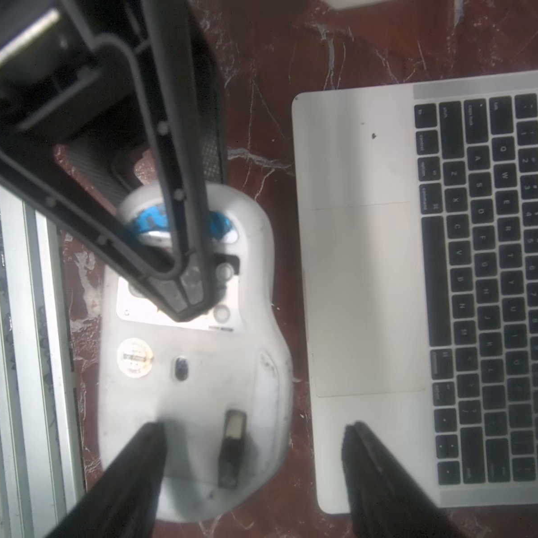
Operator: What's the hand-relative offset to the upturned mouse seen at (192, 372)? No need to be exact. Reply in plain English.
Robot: Roughly 19mm to the left, 18mm up and 8mm forward.
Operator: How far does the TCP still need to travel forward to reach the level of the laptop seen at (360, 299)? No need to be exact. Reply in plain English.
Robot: 137mm in the pointing direction.
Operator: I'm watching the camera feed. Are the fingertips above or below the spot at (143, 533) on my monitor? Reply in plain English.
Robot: In the picture, the fingertips are above the spot at (143, 533).
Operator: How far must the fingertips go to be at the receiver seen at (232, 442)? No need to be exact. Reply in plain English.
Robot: 8mm, roughly.
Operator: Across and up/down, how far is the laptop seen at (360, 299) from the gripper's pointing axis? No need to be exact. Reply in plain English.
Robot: The sideways and vertical offset from the gripper's axis to the laptop seen at (360, 299) is 83mm to the right and 39mm down.
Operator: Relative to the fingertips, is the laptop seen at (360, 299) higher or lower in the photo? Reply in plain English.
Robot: In the photo, the laptop seen at (360, 299) appears higher than the fingertips.
